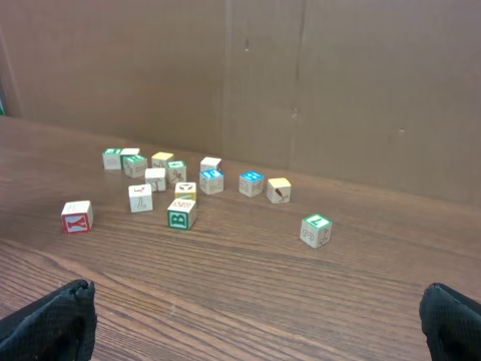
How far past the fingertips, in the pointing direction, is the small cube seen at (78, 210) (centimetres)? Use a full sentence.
The forward distance from the fingertips along the tool axis to the small cube seen at (78, 210) is 29 centimetres.
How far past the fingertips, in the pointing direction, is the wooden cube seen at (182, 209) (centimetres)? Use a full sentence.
The forward distance from the fingertips along the tool axis to the wooden cube seen at (182, 209) is 31 centimetres.
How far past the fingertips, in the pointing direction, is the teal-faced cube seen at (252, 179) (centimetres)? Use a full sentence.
The forward distance from the fingertips along the tool axis to the teal-faced cube seen at (252, 179) is 41 centimetres.
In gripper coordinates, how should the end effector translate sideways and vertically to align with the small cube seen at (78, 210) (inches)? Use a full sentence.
To center the small cube seen at (78, 210) on the tool axis, the gripper moves 10 inches left and 5 inches down.
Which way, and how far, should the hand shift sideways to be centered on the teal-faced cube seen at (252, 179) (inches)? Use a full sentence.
Seen from the wrist camera, the teal-faced cube seen at (252, 179) is offset from the fingertips by 1 inch left.
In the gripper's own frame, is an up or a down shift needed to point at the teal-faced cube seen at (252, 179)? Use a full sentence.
In the gripper frame, the vertical direction toward the teal-faced cube seen at (252, 179) is down.
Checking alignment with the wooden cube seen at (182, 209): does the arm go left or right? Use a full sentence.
With respect to the fingers, the wooden cube seen at (182, 209) is located on the left.
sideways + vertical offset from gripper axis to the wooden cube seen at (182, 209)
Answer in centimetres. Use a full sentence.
Aligning the claw with the wooden cube seen at (182, 209) in the end effector's frame takes 11 centimetres left and 15 centimetres down.
